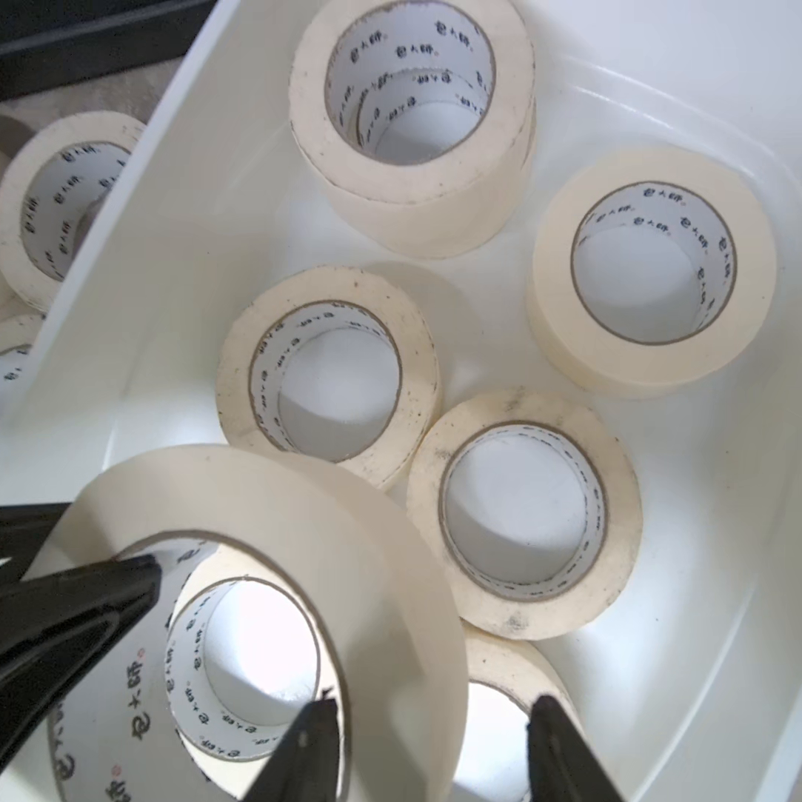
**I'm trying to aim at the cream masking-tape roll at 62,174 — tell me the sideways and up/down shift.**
221mm to the left; 89mm up

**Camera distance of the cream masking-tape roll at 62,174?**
298mm

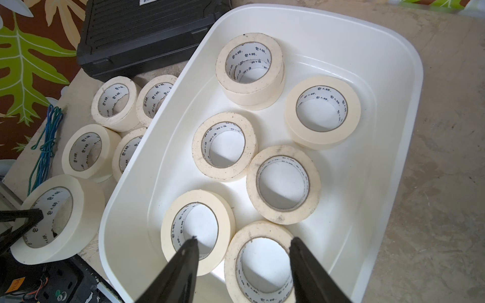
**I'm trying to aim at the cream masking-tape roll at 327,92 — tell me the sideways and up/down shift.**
149mm to the right; 41mm up

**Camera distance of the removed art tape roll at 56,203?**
283mm

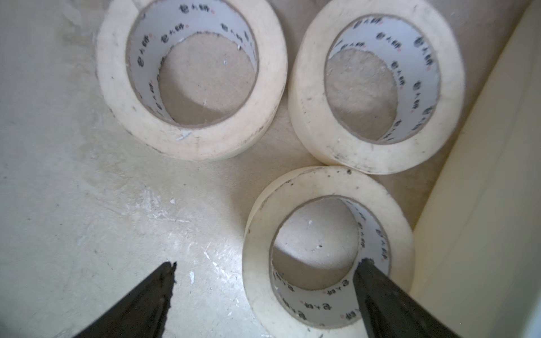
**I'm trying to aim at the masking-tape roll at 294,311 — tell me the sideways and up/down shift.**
16mm to the right; 46mm down

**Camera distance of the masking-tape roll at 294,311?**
123mm

